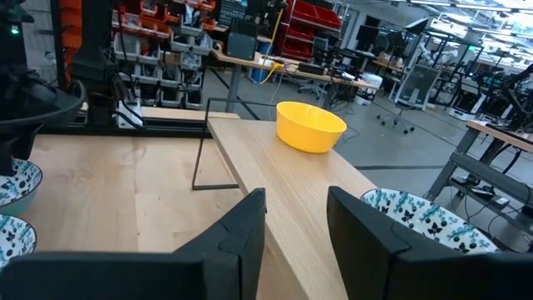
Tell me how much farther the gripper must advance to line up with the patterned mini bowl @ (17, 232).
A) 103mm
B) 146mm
B
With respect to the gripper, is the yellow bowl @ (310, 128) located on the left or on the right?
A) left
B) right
B
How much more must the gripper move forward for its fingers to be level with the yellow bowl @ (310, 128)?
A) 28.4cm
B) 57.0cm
A
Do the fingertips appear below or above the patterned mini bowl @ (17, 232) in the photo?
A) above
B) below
A
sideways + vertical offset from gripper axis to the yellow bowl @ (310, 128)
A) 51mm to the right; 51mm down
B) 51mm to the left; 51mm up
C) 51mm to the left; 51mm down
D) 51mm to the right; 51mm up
A
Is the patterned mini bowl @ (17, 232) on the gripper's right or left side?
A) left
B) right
A
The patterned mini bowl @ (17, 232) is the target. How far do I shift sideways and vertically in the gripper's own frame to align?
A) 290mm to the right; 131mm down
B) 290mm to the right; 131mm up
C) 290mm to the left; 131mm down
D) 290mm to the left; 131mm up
C
